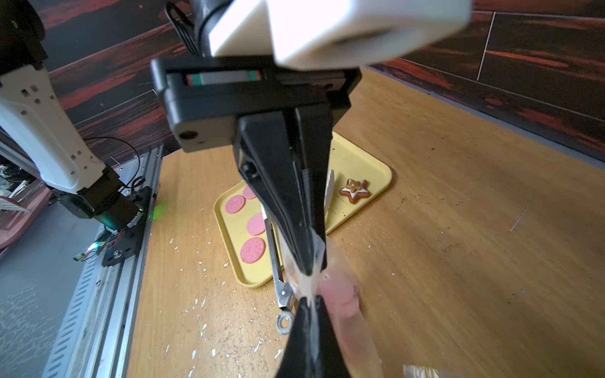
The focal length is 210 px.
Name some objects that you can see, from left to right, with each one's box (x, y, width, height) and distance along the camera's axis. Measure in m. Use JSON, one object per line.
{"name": "pink round slice", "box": [225, 195, 20, 19], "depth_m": 0.434}
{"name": "pink round slice", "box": [240, 238, 25, 26], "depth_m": 0.352}
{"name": "pink round slice", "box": [246, 214, 19, 22], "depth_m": 0.382}
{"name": "metal tongs", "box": [261, 205, 33, 130], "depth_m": 0.264}

